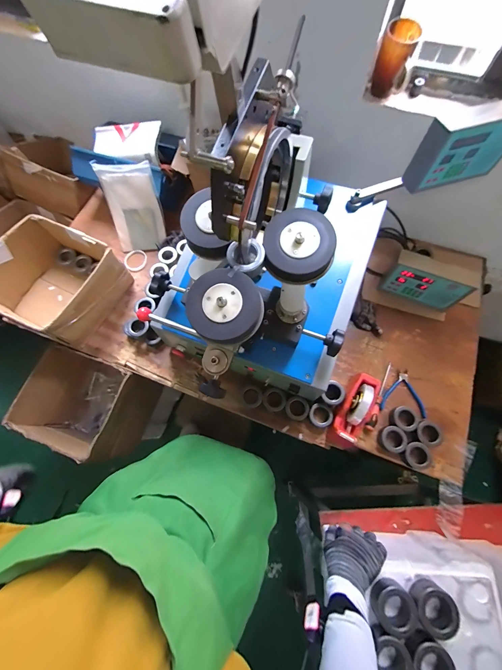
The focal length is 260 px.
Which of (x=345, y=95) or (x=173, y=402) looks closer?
(x=345, y=95)

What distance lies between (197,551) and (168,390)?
1005mm

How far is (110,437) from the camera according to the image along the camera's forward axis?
845 millimetres

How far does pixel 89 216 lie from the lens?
1057 millimetres

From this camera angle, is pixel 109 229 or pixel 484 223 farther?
pixel 109 229

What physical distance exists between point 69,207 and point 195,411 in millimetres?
1063

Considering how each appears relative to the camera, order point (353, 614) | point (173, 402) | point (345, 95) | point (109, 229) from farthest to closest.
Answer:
point (173, 402) > point (109, 229) > point (345, 95) > point (353, 614)

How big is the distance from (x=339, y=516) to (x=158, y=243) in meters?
1.029

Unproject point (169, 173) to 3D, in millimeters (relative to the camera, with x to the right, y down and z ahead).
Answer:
(-283, -562, 916)

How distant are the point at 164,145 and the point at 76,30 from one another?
91.5cm

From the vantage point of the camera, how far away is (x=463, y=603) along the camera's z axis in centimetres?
48.7

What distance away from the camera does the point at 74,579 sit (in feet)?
0.707

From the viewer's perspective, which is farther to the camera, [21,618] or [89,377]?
[89,377]

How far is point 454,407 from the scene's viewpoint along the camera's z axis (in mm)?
777

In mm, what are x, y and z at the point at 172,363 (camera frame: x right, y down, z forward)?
(-253, 92, 847)

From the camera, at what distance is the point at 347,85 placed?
0.696 metres

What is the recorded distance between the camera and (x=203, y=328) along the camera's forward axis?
18.11 inches

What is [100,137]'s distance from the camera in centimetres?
94.8

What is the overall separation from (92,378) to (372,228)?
1.168 metres

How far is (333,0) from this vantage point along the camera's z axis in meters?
0.600

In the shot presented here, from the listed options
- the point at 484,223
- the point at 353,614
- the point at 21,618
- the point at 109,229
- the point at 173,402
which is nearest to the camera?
the point at 21,618

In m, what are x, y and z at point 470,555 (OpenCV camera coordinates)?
(0.429, 0.431, 0.515)

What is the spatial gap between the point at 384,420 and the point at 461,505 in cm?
25.2
